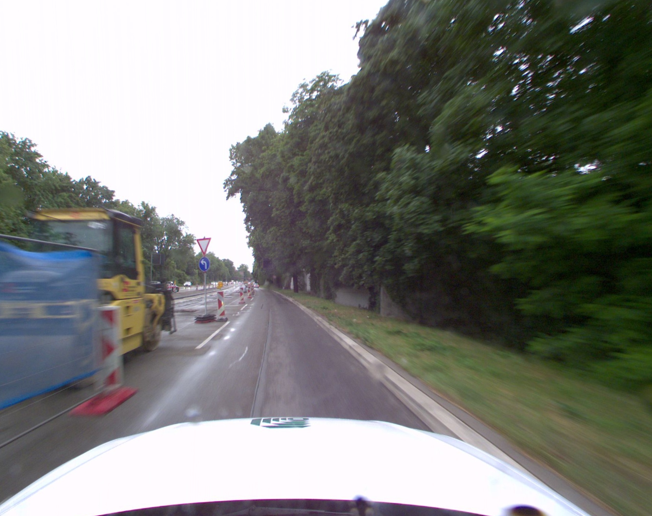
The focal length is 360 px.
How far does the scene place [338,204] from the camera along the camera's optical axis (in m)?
17.9

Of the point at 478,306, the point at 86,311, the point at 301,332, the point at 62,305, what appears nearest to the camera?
the point at 62,305

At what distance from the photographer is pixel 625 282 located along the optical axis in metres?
6.65

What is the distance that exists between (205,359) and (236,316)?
9.56 metres

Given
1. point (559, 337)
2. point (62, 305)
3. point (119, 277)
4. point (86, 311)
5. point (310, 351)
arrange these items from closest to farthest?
point (62, 305)
point (86, 311)
point (119, 277)
point (559, 337)
point (310, 351)

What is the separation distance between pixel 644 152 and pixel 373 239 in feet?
26.7

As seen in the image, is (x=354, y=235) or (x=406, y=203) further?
(x=354, y=235)

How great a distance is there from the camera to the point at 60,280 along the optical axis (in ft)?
11.7

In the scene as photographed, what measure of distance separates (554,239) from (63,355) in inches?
311

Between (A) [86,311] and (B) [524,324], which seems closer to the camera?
(A) [86,311]

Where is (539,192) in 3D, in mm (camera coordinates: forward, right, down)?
(7371, 3895, -1176)

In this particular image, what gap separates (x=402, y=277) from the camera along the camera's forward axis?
1234 cm

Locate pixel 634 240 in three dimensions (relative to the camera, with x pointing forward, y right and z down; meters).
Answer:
(6.92, 5.16, -0.27)

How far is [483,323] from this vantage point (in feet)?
48.0

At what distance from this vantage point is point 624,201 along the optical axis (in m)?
6.08

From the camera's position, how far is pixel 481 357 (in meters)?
7.03

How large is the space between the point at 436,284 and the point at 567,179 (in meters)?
9.33

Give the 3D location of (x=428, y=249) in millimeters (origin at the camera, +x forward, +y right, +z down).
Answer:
(11116, 2946, -220)

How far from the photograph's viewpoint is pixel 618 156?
221 inches

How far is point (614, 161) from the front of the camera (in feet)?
18.5

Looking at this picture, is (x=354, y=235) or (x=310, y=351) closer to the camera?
(x=310, y=351)

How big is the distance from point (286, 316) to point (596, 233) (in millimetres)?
12455

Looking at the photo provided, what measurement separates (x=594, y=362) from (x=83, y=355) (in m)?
7.93
